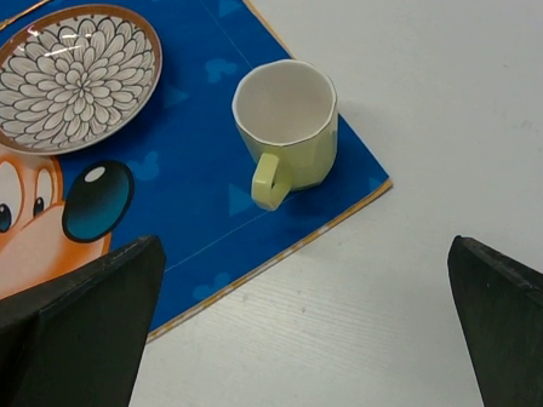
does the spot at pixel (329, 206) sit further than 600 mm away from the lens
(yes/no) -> no
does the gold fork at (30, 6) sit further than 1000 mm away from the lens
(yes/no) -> no
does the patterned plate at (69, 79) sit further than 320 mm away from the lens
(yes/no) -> yes
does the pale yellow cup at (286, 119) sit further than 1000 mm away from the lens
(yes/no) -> no
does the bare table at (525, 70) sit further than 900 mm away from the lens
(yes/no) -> no
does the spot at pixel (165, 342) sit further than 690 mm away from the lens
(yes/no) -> no
